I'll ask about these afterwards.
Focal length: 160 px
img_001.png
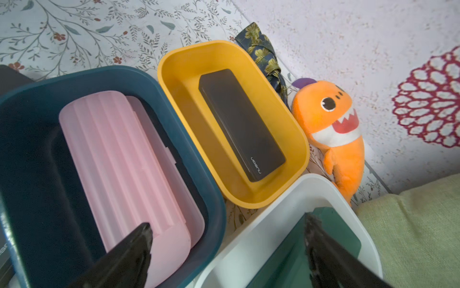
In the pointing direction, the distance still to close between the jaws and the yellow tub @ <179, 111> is 13.9 cm.
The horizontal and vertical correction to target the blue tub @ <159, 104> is 9.7 cm to the left and 3.0 cm up.
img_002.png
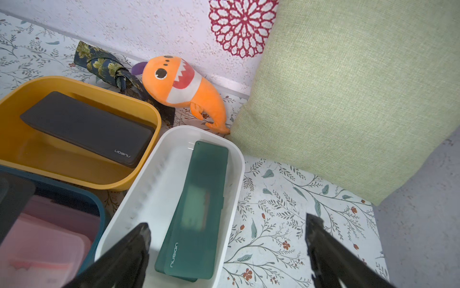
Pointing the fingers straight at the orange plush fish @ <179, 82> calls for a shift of 10.8 cm to the left and 3.9 cm up.
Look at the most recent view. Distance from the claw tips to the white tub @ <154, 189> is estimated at 25.6 cm.
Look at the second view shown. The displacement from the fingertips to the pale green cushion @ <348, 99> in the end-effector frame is 19.4 cm to the right, 2.7 cm up and 20.1 cm forward.
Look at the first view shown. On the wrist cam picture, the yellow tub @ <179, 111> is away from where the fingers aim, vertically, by 2.6 cm up.
